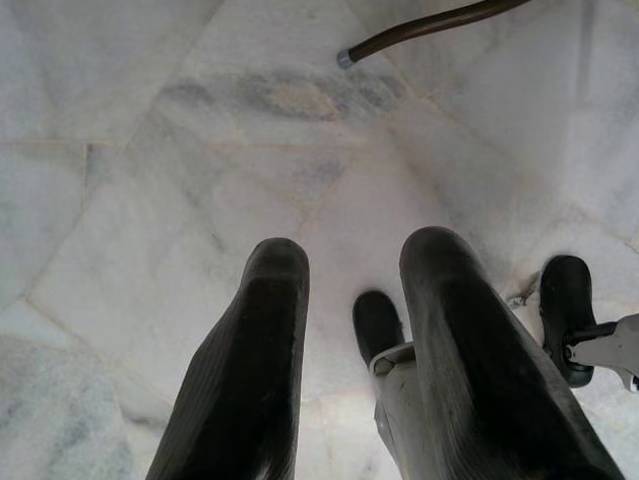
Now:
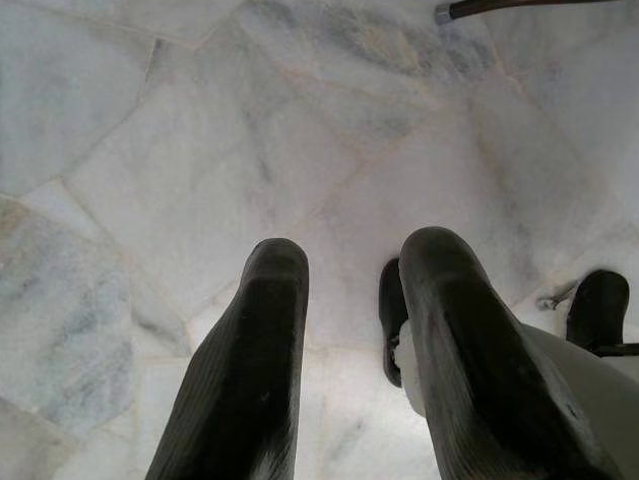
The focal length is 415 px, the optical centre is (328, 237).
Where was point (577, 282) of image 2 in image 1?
[539, 274]
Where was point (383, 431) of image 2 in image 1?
[394, 467]
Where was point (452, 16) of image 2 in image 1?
[353, 60]
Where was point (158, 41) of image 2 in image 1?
[89, 146]
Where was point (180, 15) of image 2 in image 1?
[104, 118]
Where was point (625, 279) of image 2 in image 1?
[582, 260]
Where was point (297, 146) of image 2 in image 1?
[242, 212]
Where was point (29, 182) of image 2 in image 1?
out of view
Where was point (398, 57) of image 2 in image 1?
[315, 106]
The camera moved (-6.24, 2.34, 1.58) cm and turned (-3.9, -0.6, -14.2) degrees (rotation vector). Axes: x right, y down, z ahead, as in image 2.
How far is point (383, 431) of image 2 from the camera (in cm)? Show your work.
Match in image 1: (394, 467)
Lens distortion: small
Without the rotation = (394, 467) rotated by (3.9, 0.6, 14.2) degrees = (343, 441)
Shift in x = 343 − 383 = -40 px
Pixels from centre = 343 − 328 = 15 px
Depth = (focal length × move right − pixels from centre × move ahead) ÷ shift = (415 × (-6.24) − 15 × 1.58) ÷ (-40) = (-2589.6 − 23.7) ÷ (-40) = -2613.3 ÷ (-40) = 65.3 cm
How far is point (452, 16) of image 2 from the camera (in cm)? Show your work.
Match in image 1: (353, 60)
Lens distortion: small
Without the rotation = (353, 60) rotated by (3.9, 0.6, 14.2) degrees = (406, 38)
Shift in x = 406 − 452 = -46 px
Pixels from centre = 406 − 328 = 78 px
Depth = (focal length × move right − pixels from centre × move ahead) ÷ shift = (415 × (-6.24) − 78 × 1.58) ÷ (-46) = (-2589.6 − 123.24) ÷ (-46) = -2712.84 ÷ (-46) = 59.0 cm
